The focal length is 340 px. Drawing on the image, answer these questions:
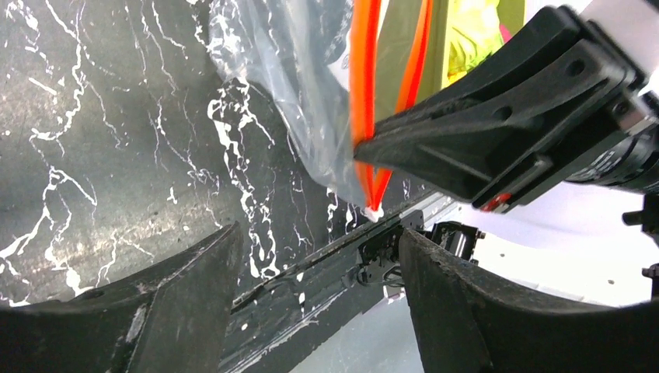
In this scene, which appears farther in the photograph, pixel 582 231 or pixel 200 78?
pixel 582 231

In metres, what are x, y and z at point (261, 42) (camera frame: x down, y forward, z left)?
(-0.168, 0.382, 0.071)

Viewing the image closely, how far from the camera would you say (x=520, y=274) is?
446 millimetres

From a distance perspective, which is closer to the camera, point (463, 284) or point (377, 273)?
point (463, 284)

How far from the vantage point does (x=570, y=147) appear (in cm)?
16.5

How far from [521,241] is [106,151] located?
2.531 feet

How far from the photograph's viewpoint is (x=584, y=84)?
0.139 metres

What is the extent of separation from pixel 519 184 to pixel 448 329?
0.132m

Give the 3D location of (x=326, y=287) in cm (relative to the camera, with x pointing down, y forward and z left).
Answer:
(14.0, 48.4, -0.4)

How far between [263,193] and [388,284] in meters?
0.318

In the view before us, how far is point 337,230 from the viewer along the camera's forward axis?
0.494 metres

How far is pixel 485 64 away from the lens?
17.8cm

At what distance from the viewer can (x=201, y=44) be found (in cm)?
33.1

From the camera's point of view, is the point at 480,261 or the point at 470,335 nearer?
the point at 470,335

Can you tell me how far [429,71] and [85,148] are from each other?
33.4 cm

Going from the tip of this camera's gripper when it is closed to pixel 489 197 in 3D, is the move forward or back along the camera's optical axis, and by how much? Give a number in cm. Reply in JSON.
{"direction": "forward", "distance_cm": 4.7}

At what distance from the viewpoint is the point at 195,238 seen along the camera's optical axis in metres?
0.337

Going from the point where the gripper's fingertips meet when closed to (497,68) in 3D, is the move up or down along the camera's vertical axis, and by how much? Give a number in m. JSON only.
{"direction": "up", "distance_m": 0.081}

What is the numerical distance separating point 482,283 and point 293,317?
1.293ft

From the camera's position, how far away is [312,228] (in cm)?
45.5

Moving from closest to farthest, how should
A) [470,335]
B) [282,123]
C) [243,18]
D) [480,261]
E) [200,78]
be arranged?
[470,335], [200,78], [243,18], [282,123], [480,261]

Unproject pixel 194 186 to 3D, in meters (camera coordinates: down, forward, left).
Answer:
(-0.004, 0.333, 0.128)

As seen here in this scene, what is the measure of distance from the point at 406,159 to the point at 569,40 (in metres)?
0.094

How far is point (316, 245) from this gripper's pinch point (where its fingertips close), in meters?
0.320

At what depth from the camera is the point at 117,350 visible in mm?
60

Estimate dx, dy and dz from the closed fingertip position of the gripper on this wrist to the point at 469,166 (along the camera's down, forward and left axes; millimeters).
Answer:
(-32, 42, -86)

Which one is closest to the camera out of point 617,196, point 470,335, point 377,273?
point 470,335
